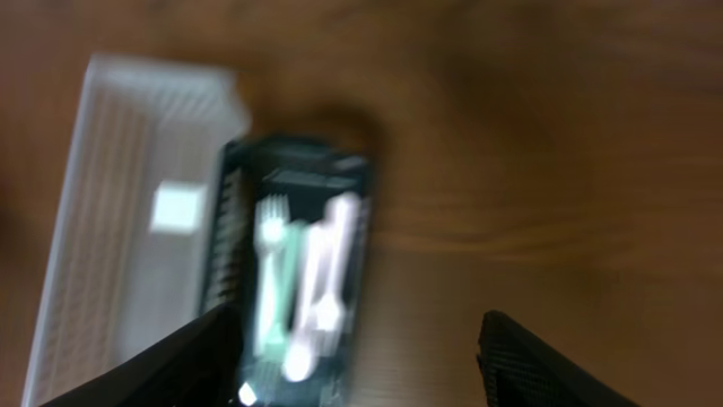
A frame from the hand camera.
> For alignment with the white basket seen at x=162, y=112, is a rightward move of the end effector required? Reply YES or NO.
NO
> How far in the gripper's pointing direction does the white basket lie beyond the fingertips in cm? Answer in a sentence.
Only counting the approach direction, the white basket is forward of the fingertip plane by 31.9 cm.
